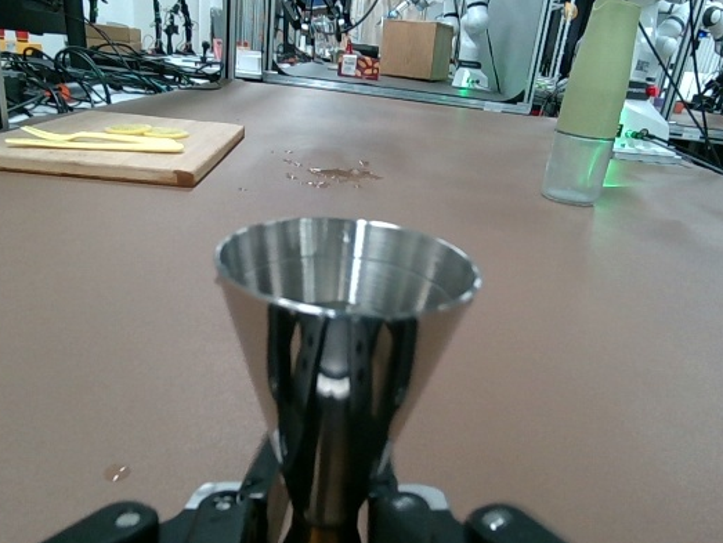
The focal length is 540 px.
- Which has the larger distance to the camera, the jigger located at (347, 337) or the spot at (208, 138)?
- the spot at (208, 138)
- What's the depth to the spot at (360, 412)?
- 8.7 cm
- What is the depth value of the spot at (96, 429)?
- 21.3 cm
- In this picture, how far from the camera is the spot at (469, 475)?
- 21.2 cm
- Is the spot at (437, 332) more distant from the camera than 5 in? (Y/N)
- N
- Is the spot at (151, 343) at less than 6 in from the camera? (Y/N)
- N
